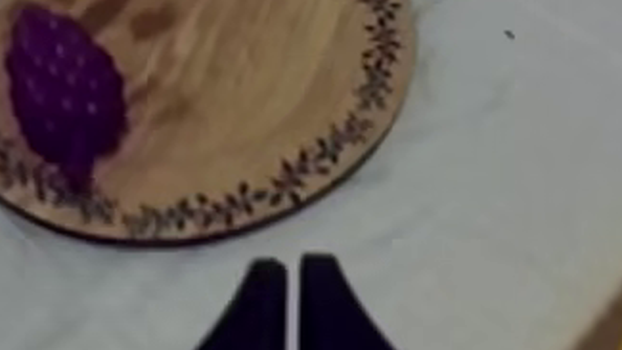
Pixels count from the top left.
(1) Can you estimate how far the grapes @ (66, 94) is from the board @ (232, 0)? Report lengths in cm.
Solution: ~14.6 centimeters
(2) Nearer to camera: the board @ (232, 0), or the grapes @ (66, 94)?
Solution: the grapes
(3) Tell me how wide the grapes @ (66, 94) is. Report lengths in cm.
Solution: ~6.4 centimeters
